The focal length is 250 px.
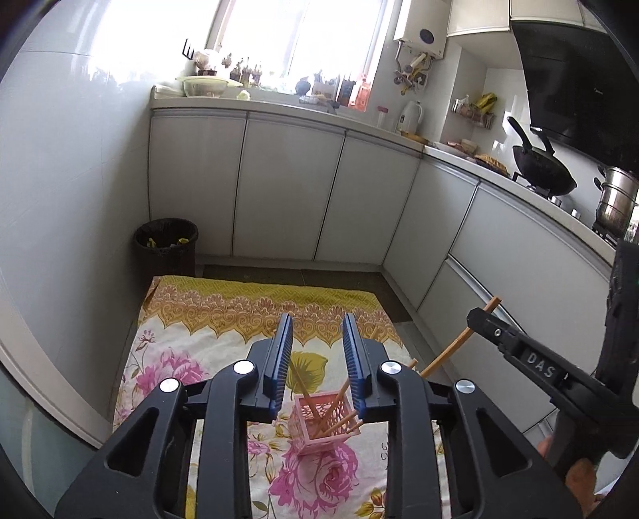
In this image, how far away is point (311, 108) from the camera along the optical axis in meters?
1.17

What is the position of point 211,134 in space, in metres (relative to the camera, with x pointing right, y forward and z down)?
(-0.413, 0.782, -0.482)

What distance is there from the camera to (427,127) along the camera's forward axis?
1318mm

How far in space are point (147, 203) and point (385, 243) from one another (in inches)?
46.49

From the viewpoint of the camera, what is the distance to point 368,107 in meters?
1.33

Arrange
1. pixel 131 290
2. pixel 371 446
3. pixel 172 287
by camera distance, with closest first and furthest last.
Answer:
1. pixel 371 446
2. pixel 172 287
3. pixel 131 290

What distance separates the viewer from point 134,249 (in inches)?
28.74

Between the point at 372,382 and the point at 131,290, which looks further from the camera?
the point at 131,290

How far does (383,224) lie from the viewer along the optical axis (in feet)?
3.99

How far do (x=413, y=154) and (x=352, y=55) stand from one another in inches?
35.10

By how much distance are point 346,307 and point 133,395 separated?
1.750 ft

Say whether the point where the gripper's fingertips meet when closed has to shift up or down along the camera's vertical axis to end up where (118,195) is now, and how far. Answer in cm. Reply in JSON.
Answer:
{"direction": "up", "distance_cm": 24.8}

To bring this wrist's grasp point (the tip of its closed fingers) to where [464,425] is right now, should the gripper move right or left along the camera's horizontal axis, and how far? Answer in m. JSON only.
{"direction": "right", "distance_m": 0.044}

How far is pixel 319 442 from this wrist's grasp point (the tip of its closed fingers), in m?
0.23

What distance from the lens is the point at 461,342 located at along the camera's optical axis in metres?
0.18

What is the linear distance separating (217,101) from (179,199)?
1.415ft

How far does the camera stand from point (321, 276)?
1.27 meters

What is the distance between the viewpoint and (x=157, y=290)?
501mm

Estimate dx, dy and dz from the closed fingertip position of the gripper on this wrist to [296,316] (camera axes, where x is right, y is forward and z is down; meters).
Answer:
(-0.054, 0.436, 0.094)

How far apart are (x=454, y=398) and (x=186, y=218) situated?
3.596ft

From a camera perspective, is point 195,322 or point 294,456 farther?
point 195,322

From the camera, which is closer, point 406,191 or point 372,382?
point 372,382

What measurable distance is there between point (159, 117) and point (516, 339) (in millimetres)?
1095

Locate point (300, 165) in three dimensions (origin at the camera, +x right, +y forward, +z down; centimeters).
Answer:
(-7.7, 94.7, -38.9)

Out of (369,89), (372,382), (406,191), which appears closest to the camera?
(372,382)

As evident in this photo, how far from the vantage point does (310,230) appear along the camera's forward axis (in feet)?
3.72

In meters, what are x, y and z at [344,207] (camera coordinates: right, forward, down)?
(0.114, 1.110, -0.245)
